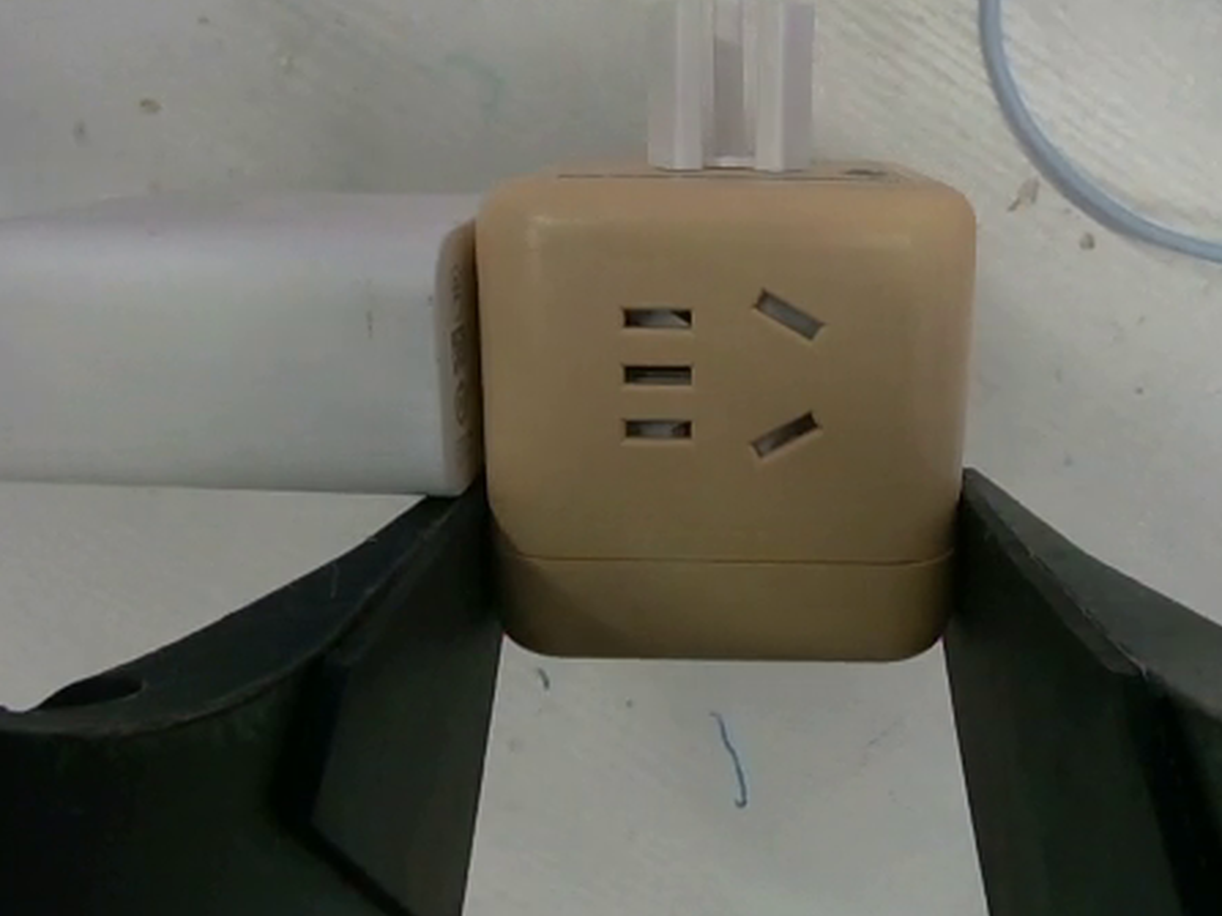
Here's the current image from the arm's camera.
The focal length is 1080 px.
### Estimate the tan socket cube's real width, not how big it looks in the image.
0.054 m.

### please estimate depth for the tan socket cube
0.119 m.

